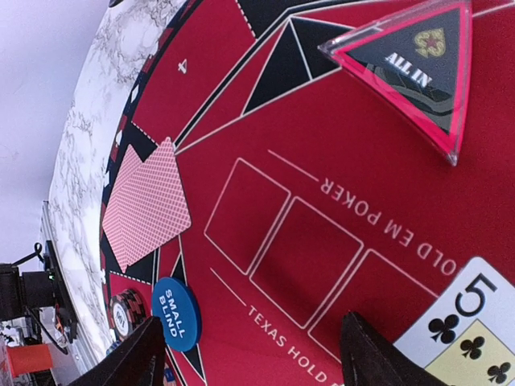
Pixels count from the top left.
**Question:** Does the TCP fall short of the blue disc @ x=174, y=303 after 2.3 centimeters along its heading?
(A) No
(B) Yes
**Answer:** B

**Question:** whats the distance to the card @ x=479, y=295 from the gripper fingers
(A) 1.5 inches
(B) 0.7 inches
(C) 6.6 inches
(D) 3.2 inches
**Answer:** D

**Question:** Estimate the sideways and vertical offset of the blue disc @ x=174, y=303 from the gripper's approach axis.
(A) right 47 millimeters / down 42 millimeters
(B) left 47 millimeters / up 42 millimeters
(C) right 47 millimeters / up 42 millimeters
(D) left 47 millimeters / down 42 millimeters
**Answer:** D

